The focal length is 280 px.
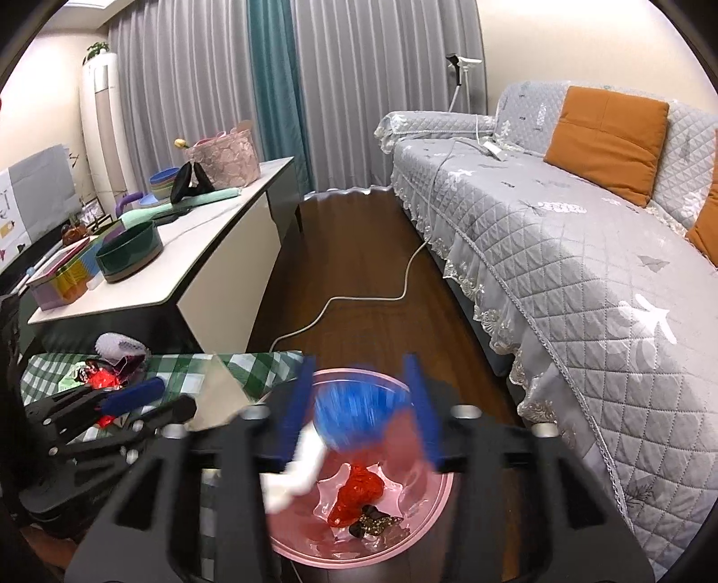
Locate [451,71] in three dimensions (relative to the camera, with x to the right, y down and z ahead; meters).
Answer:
(0.681, -1.645, 1.453)

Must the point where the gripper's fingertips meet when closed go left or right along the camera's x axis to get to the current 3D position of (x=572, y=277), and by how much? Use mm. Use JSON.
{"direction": "right", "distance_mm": 277}

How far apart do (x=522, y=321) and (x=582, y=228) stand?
0.636ft

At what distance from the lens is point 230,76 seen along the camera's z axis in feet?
4.499

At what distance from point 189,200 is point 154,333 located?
0.495 m

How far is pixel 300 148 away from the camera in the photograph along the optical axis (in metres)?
1.778

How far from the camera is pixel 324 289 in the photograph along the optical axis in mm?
982

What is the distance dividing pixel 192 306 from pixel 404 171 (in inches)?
44.21

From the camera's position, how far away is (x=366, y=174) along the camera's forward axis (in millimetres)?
1991

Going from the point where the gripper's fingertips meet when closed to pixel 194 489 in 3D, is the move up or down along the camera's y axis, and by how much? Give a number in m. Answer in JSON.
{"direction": "down", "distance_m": 0.019}

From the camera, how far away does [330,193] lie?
2016mm

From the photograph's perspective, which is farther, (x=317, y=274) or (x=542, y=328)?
(x=317, y=274)

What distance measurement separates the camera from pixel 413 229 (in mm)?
1335

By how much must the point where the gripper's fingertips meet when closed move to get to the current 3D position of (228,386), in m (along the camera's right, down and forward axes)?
(-0.162, 0.076, 0.170)

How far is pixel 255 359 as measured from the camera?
1.210 feet

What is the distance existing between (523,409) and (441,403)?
1.336ft

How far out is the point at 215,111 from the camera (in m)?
1.524

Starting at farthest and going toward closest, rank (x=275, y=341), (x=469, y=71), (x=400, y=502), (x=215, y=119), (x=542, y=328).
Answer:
(x=215, y=119) > (x=469, y=71) > (x=275, y=341) > (x=400, y=502) > (x=542, y=328)

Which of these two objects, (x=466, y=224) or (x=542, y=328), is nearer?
(x=542, y=328)

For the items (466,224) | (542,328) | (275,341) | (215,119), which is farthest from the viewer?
(215,119)

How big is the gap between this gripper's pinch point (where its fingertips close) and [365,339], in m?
0.644

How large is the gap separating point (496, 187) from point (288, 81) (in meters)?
1.759

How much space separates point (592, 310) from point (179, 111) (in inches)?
99.79

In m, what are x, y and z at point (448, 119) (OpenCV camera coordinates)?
(0.512, -1.000, 1.288)

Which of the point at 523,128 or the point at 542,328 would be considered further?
the point at 523,128

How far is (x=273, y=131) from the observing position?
1.665 m

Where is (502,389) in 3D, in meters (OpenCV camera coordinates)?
(0.348, 0.229, 0.575)
